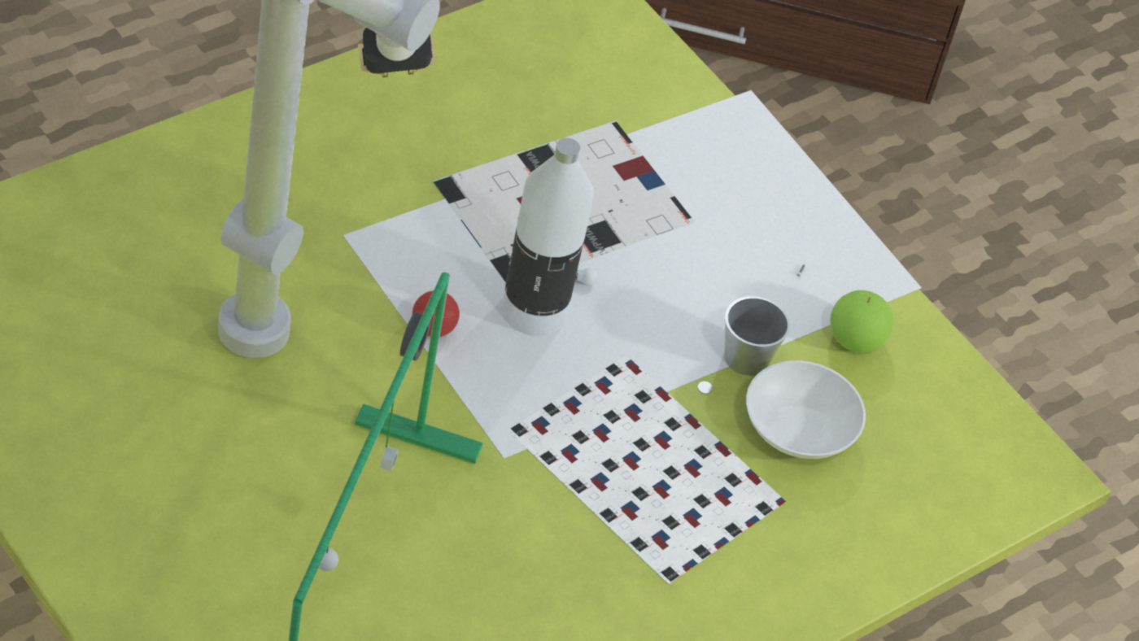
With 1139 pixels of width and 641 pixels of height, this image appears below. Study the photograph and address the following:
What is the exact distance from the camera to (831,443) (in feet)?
11.614

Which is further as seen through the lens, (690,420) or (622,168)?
(622,168)

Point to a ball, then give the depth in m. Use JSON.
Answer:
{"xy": [329, 560], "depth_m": 2.994}

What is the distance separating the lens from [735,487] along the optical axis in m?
3.479

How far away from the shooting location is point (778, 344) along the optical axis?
3.556m

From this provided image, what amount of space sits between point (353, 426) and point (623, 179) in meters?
0.591

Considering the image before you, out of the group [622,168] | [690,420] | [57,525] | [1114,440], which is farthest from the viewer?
[1114,440]

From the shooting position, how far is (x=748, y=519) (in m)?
3.449

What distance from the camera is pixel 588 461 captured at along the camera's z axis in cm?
347.2

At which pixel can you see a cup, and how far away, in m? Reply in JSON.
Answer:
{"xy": [753, 333], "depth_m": 3.630}

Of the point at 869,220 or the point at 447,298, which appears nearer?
the point at 447,298

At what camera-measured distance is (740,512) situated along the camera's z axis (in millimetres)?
3454

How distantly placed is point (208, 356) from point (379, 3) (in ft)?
1.885

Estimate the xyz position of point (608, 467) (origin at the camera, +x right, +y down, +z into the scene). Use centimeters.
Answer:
(4.9, 18.5, 347.1)

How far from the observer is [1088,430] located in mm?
4509

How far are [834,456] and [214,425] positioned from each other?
2.598ft

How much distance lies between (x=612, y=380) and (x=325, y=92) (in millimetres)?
620

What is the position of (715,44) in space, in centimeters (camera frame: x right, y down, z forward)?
(26.2, -49.6, 494.3)

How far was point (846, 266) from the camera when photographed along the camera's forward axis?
3.758 meters
